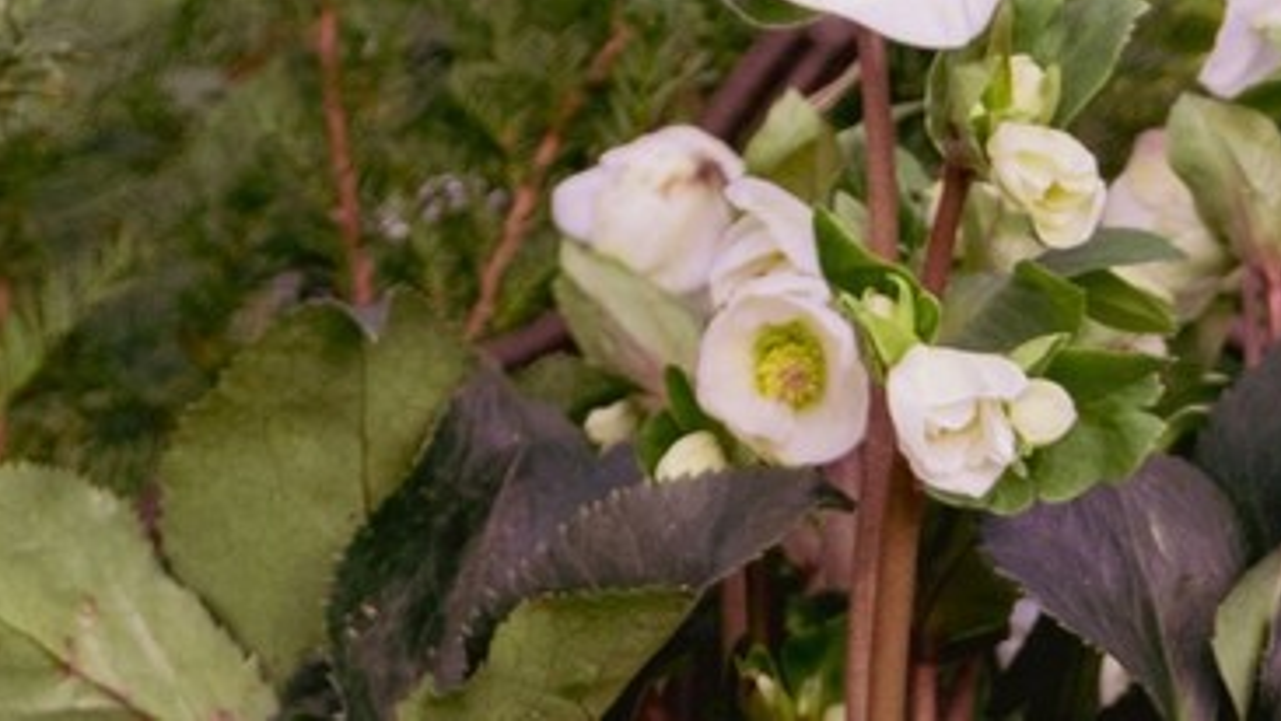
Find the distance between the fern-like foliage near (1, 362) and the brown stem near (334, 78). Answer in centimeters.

That's roughly 12.4 centimeters.

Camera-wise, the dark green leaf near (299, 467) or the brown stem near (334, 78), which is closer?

The dark green leaf, I think.

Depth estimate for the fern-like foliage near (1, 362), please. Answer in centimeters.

About 94.5 centimeters from the camera.

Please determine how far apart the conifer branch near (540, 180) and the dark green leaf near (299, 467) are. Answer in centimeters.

Around 23.3 centimeters, point to point.

